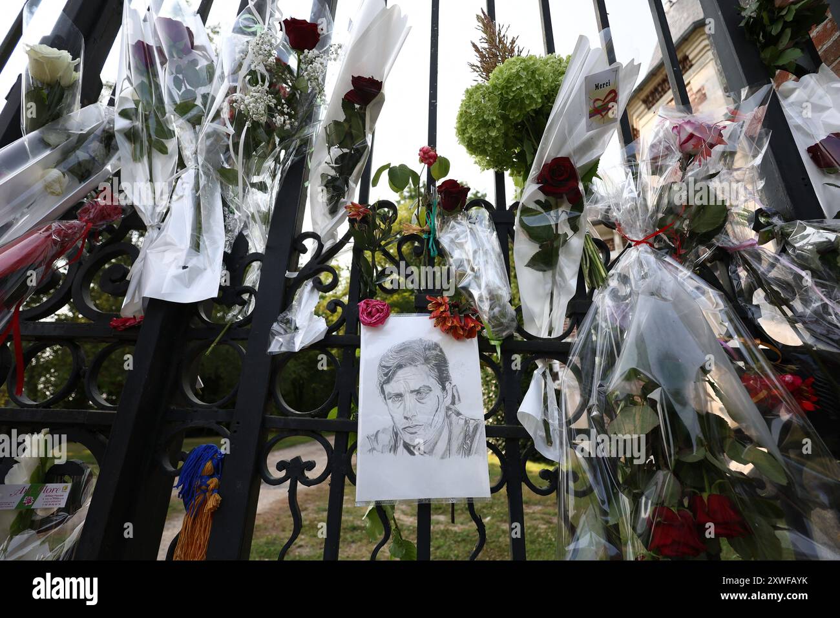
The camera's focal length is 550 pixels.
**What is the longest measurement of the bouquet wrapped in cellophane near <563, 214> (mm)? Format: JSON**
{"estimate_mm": 678}

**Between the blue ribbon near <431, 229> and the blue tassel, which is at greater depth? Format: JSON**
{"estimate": "blue ribbon"}

